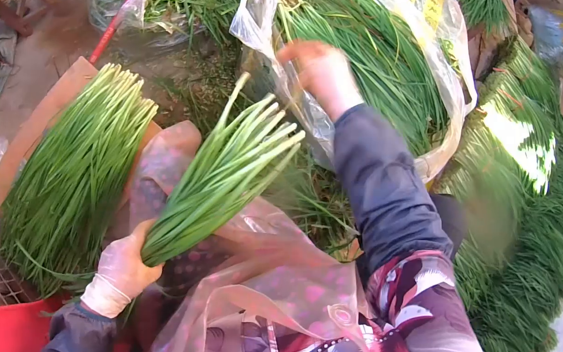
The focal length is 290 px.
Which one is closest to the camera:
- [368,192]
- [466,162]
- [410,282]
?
[410,282]

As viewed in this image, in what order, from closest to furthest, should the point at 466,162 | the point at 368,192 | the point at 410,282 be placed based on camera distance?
1. the point at 410,282
2. the point at 368,192
3. the point at 466,162

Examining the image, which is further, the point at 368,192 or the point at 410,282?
the point at 368,192

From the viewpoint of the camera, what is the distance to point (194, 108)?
0.807 meters

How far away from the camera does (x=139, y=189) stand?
0.397 meters

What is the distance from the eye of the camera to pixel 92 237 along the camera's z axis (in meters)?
0.466

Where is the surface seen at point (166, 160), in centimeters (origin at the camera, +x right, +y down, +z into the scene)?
(-17.9, -2.4, 42.0)

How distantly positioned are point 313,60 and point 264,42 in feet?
0.706

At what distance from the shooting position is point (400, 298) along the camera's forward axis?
0.246 metres

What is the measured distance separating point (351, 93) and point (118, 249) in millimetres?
352

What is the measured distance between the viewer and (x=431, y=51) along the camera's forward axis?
0.599m

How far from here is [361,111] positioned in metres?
0.332

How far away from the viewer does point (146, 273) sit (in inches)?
12.39

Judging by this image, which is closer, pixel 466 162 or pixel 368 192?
pixel 368 192

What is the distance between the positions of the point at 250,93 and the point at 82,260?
0.573m

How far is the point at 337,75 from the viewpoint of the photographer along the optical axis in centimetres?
34.1

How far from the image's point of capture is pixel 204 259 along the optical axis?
409 mm

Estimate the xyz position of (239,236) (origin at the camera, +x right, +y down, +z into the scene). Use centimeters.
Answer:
(-6.1, 8.9, 41.2)

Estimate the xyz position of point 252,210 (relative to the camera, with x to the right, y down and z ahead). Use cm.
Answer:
(-5.3, 6.4, 52.3)

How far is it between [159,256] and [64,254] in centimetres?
32.3

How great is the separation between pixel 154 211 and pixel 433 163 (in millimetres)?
578

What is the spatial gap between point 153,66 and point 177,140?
19.78 inches
